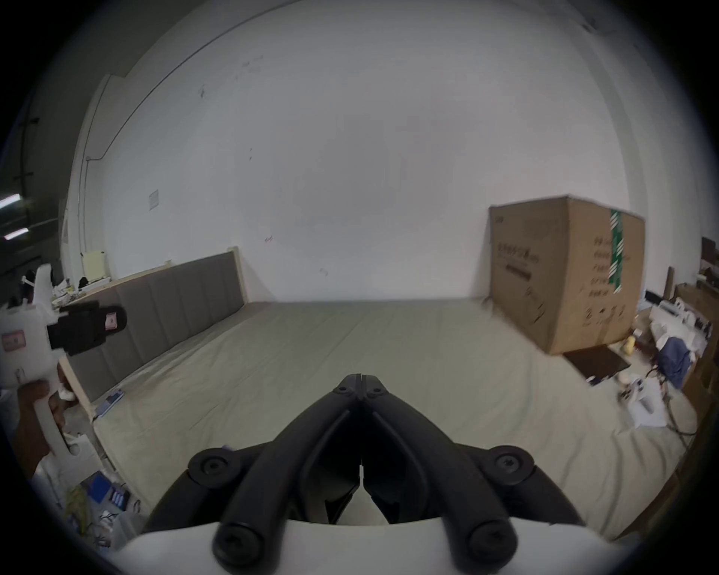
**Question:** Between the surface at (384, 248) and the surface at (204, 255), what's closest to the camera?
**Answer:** The nearer one is the surface at (384, 248).

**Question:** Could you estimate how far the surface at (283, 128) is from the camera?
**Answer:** Estimated at 38.7in.

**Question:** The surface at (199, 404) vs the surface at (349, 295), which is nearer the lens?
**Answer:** The closer one is the surface at (199, 404).

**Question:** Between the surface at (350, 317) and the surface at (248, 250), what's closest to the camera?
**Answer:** Should be the surface at (350, 317).

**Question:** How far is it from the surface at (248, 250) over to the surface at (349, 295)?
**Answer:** I get 28.2in.

